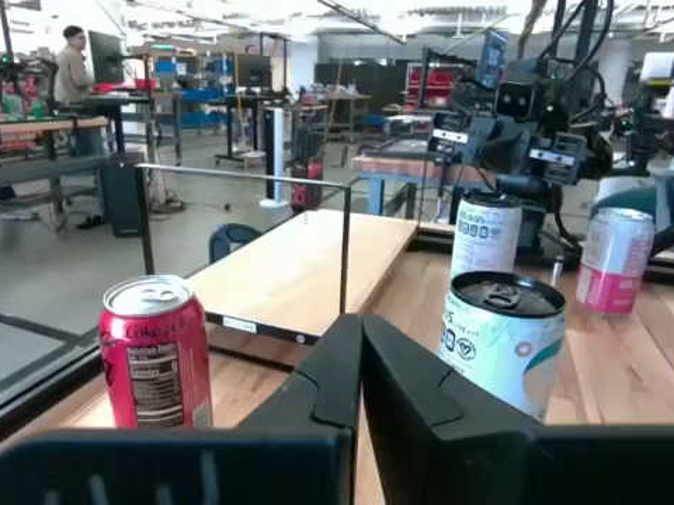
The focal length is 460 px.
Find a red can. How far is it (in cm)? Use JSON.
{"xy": [153, 341], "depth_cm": 26.4}
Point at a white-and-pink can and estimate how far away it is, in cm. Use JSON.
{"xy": [621, 226], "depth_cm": 51.7}
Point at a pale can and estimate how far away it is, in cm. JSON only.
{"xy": [503, 317], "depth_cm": 20.5}
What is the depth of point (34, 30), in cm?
410.7
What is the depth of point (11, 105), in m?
3.071
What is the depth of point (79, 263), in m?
2.963
